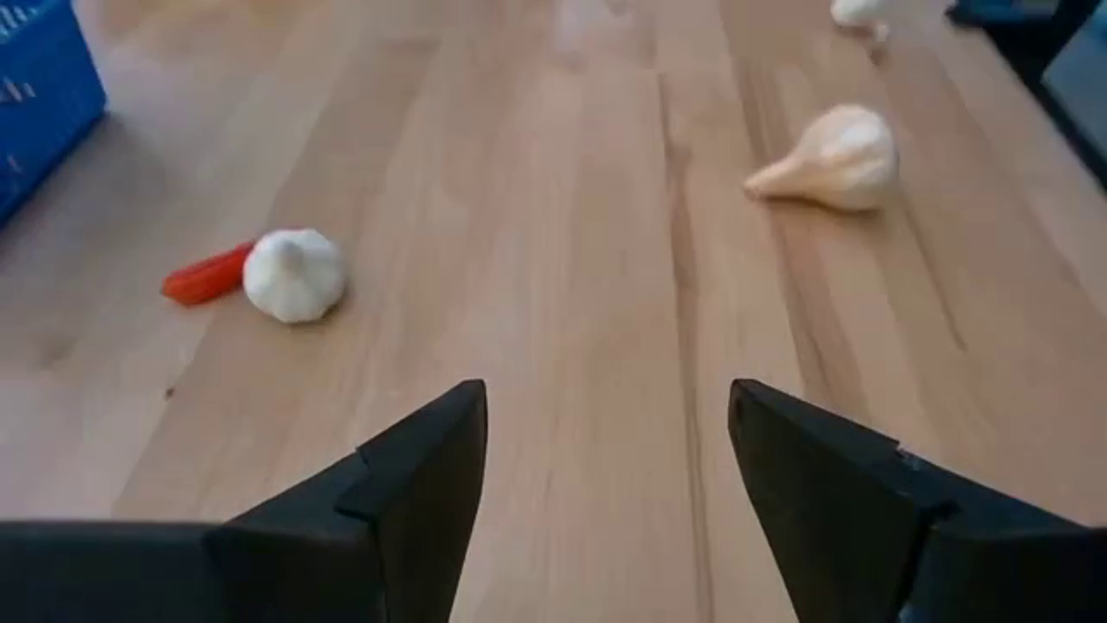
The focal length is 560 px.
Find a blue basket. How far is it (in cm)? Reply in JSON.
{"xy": [52, 89], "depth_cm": 25.8}
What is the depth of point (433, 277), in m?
0.239
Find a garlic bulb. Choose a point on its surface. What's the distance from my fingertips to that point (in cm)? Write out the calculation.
Where the fingertips would meet: at (609, 415), depth ≈ 11.0 cm
Garlic bulb: at (294, 274), depth ≈ 20.8 cm
Ahead = object depth - fingertip depth = 20.8 - 11.0 = 9.8 cm
Right of the fingertips ≈ -10.8 cm
Down from the fingertips ≈ -3.5 cm
Straight-line distance = √(ahead² + right² + down²) = √(9.8² + (-10.8)² + (-3.5)²) = 15.0 cm
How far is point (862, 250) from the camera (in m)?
0.261
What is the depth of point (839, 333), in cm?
23.2
